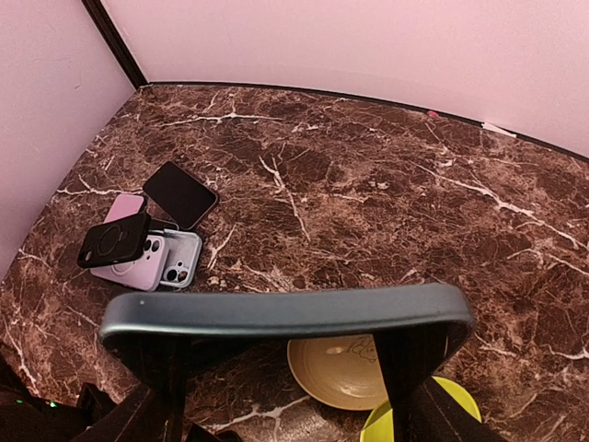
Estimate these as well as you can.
Operator: How much is the distance from the black phone at <179, 193> to the dark phone at <286, 314>? Reply in plain English.
Robot: The estimated distance from the dark phone at <286, 314> to the black phone at <179, 193> is 45.3 cm.
Operator: Determine the physical width of the black phone at <179, 193>. Reply in plain English.
Robot: For the black phone at <179, 193>, the width is 7.0 cm.
Operator: Guess how far the dark phone at <286, 314> is from the lens. Reply in plain English.
Robot: Along the camera's viewing axis, the dark phone at <286, 314> is 5.1 cm out.
